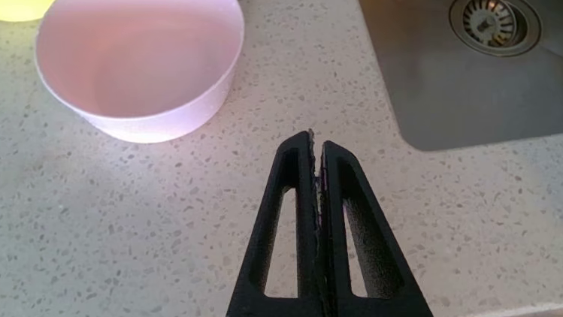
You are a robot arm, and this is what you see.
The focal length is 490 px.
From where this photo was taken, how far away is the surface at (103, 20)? 31.3 centimeters
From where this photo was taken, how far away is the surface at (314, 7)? 34.0 centimeters
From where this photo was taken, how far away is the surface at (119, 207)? 27.7 centimeters
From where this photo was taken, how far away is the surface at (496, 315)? 25.1 centimeters
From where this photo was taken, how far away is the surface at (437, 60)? 58.3 centimeters
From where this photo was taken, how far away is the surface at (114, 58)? 31.0 centimeters
